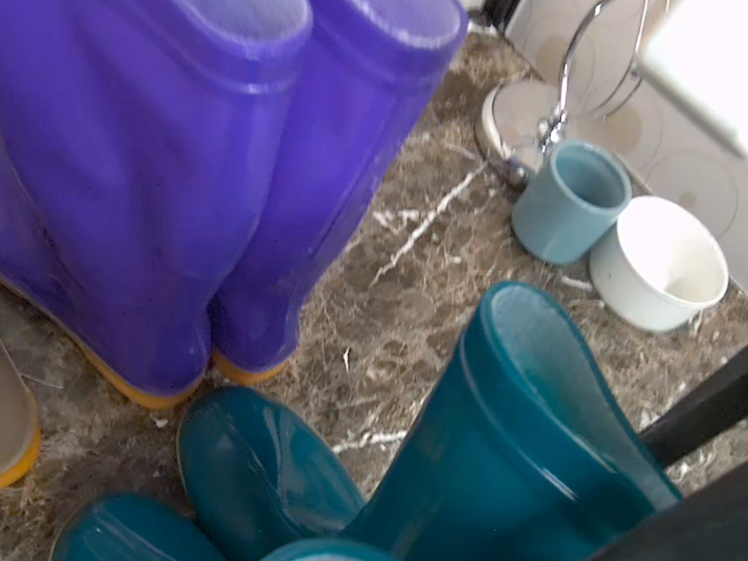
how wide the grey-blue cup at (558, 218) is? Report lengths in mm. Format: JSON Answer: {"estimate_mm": 73}
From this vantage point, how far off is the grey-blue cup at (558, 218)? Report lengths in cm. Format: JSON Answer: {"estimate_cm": 49.7}
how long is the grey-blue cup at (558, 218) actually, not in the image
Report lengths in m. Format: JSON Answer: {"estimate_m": 0.105}
